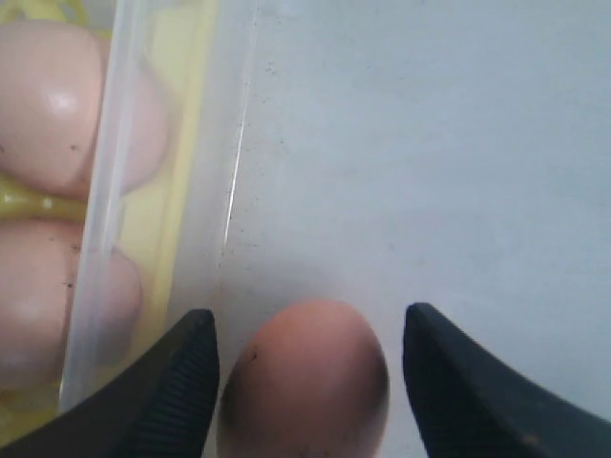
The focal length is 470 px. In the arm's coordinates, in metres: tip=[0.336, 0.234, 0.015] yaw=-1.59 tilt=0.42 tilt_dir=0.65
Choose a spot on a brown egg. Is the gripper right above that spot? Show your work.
Brown egg: pixel (306, 393)
Where the gripper would land: (310, 341)
Gap right in the image ≈ 0.006 m
Gap up in the image ≈ -0.002 m
Image right, in the arm's axes = (cos(yaw), sin(yaw)) = (cos(-1.59), sin(-1.59)) = (-0.019, -1.000)
Image up, in the arm's axes = (-sin(yaw), cos(yaw)) = (1.000, -0.019)
Move = gap right · image right + gap up · image up = 0.006 · (-0.019, -1.000) + (-0.002) · (1.000, -0.019) = (-0.002, -0.006) m
Target = tip + move = (0.336, 0.234) + (-0.002, -0.006) = (0.334, 0.228) m
Distance to move = √((-0.002)² + (-0.006)²) = 0.006 m
Lined up (within 0.02 m)? 0.006 < 0.02, so yes
